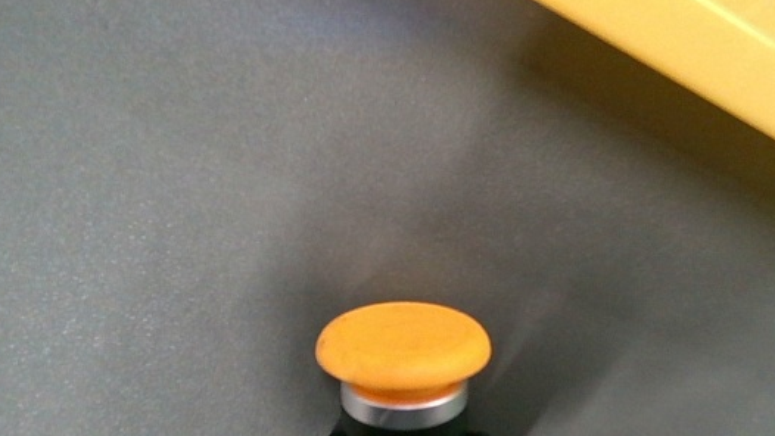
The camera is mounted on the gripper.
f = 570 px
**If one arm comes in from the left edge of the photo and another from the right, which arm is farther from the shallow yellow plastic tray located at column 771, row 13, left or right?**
left

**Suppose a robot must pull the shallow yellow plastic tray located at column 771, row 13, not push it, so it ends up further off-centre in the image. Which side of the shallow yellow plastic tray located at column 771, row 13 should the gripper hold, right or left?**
right

